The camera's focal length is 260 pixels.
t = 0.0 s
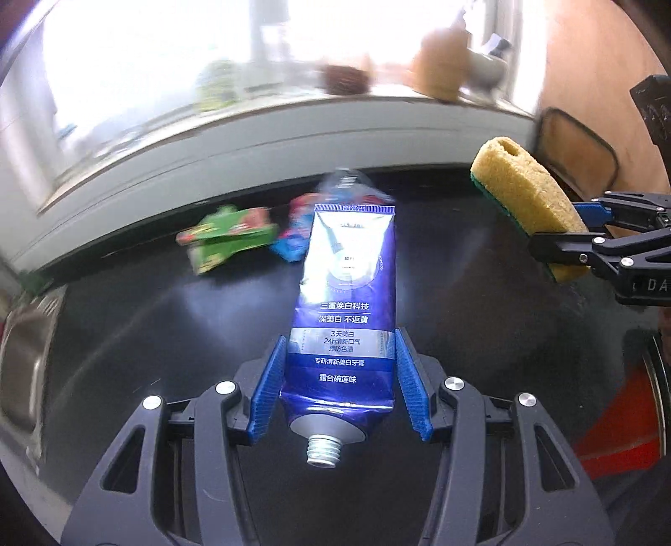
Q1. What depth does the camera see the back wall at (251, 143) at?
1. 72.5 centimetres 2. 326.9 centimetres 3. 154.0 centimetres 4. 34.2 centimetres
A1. 4

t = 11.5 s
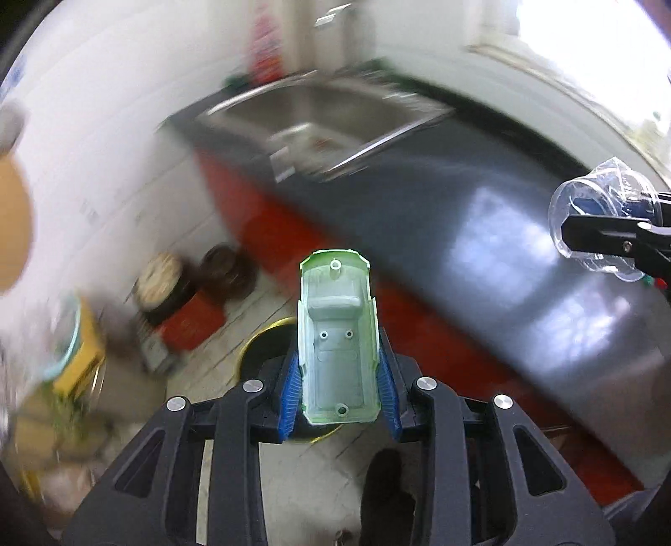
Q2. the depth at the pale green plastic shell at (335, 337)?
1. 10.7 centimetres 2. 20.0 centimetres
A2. 1

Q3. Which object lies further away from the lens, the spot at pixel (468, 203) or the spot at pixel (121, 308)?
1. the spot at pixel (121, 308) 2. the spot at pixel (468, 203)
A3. 1

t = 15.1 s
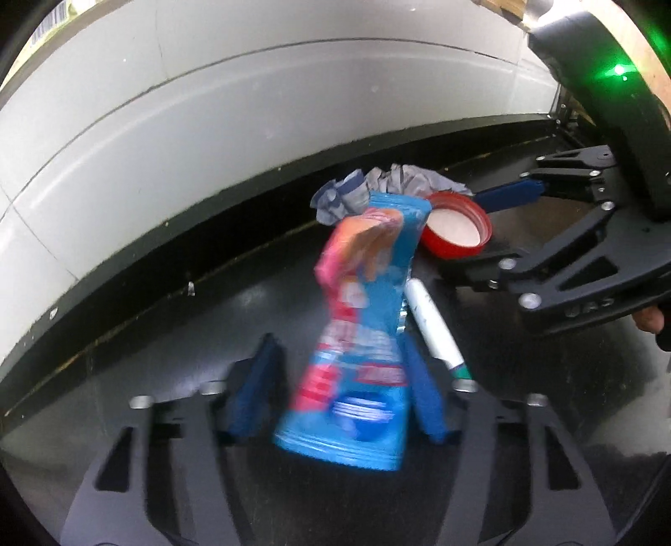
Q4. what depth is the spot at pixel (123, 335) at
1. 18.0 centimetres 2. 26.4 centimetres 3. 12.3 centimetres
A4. 3

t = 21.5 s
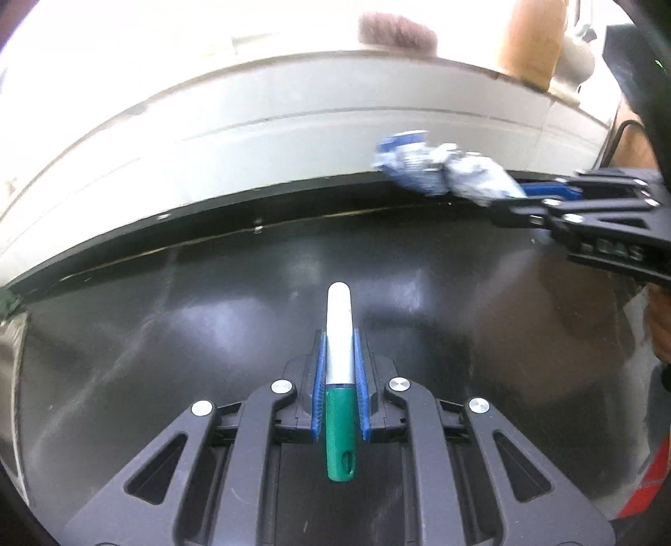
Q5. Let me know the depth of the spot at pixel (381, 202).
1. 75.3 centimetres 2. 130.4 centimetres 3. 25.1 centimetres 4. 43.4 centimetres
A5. 3

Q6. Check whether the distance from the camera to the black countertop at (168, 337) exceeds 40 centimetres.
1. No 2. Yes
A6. 1

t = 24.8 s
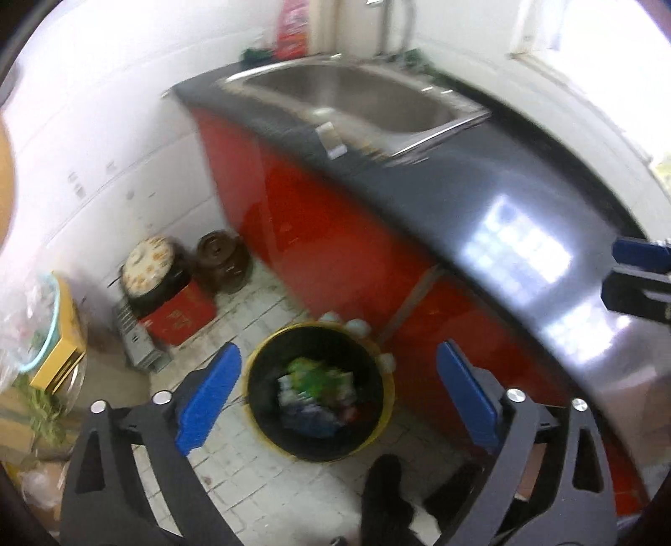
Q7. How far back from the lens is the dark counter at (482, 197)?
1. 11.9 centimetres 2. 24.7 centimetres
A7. 2

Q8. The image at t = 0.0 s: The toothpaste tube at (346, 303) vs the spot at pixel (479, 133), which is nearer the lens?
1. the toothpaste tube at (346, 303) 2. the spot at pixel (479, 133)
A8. 1

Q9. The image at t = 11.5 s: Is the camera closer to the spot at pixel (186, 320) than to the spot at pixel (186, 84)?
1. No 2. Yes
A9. 1

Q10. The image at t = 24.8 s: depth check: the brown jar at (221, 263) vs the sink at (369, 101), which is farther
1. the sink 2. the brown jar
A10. 2

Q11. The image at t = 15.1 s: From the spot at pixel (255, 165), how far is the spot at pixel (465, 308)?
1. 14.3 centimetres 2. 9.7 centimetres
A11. 1

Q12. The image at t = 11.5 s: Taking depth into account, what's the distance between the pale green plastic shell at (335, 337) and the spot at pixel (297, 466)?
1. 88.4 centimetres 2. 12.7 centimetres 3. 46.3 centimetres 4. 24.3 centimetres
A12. 1

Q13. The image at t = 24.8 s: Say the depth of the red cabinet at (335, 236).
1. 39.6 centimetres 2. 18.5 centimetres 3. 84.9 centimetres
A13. 1

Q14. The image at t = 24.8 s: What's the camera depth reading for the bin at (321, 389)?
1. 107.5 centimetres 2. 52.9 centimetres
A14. 2

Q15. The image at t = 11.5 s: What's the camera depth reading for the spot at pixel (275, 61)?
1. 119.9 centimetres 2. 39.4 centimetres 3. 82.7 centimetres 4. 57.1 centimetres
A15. 4

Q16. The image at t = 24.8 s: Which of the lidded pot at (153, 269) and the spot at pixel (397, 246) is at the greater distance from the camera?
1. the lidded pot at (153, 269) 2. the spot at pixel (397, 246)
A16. 1

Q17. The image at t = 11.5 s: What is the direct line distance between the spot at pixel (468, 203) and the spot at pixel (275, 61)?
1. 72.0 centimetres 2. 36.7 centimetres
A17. 1

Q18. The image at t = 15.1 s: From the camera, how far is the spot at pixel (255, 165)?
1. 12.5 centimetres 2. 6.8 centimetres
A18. 1

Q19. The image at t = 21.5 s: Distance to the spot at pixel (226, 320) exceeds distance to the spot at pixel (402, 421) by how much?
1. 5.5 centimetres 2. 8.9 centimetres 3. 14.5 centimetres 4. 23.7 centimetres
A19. 3

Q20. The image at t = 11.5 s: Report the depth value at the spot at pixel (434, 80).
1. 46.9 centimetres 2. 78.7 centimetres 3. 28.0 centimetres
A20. 1

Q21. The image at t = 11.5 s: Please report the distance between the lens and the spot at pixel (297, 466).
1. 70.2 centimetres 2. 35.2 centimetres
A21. 1

